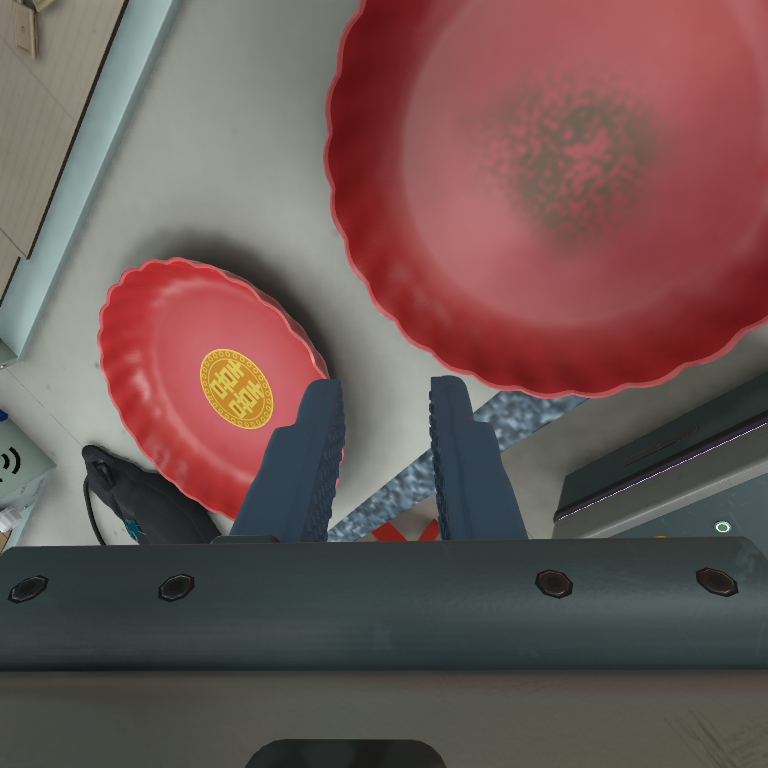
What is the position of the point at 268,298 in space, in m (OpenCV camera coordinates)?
(-0.066, -0.049, 0.294)

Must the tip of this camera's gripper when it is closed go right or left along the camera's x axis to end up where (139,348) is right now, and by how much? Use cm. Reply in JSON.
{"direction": "left", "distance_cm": 18.3}

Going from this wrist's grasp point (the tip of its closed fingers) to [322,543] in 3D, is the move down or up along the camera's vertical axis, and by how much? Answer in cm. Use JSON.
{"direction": "down", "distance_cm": 1.7}

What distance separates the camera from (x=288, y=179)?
0.282 meters

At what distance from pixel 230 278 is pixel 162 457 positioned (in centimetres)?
18.9

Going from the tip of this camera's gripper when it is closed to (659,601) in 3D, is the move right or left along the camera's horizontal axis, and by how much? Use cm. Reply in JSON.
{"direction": "right", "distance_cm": 3.3}

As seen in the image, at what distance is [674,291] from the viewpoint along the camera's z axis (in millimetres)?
224

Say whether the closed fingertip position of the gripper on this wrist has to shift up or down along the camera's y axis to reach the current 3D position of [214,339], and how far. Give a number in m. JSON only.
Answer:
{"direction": "up", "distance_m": 0.037}

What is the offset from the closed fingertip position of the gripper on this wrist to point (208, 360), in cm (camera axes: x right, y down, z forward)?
(-12.6, -2.3, 20.2)

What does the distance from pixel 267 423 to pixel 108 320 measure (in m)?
0.130

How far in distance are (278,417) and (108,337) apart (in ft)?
0.444

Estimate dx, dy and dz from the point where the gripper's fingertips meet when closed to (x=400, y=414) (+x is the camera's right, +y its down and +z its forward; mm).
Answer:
(9, 12, 157)

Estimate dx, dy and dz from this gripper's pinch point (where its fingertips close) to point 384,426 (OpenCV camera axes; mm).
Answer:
(-1, 20, 166)

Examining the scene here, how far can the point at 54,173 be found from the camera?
1.109 feet

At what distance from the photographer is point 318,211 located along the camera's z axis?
0.283 meters

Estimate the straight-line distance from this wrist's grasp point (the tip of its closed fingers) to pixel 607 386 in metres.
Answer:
0.120

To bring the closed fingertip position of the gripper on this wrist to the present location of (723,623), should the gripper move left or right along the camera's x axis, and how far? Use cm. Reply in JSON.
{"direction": "right", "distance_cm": 3.9}

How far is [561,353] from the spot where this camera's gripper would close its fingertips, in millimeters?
124

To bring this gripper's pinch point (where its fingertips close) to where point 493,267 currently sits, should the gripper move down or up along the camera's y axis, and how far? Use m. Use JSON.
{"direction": "up", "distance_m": 0.064}

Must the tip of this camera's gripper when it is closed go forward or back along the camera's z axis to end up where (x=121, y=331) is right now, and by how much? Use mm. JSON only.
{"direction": "forward", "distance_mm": 207}
